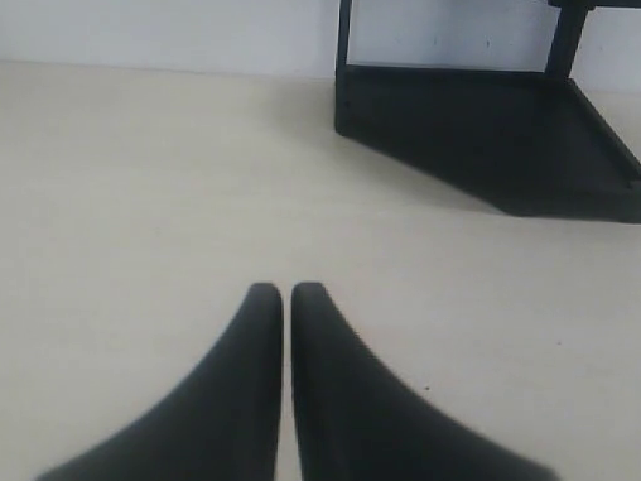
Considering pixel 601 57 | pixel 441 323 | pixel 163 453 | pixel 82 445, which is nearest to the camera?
pixel 163 453

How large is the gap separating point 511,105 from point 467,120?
0.06 metres

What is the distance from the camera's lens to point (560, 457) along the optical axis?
317mm

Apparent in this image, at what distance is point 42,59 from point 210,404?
720mm

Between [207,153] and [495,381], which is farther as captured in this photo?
[207,153]

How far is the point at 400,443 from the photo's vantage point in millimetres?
66

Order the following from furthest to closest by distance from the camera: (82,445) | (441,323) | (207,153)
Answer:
(207,153) → (441,323) → (82,445)

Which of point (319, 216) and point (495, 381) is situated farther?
point (319, 216)

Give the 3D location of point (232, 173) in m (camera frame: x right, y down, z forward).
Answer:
(-0.073, -0.056, 0.513)

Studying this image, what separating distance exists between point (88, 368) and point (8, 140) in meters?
0.30

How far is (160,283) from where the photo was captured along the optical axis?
0.40 meters

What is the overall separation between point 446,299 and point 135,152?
0.30 meters

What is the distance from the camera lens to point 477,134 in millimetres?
550

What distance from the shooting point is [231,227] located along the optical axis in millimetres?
452

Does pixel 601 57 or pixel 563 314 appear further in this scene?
pixel 601 57

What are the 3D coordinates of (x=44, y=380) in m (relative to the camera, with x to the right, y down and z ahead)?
(-0.149, 0.075, 0.339)

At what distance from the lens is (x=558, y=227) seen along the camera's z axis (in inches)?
18.53

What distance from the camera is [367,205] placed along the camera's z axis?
482 millimetres

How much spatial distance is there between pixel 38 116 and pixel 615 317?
0.52 metres

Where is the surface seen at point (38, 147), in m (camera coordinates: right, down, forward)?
(-0.250, -0.083, 0.538)

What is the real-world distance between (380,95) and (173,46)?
23.7cm

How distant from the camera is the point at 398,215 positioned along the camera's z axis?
1.552 feet

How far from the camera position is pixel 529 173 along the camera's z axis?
490 millimetres
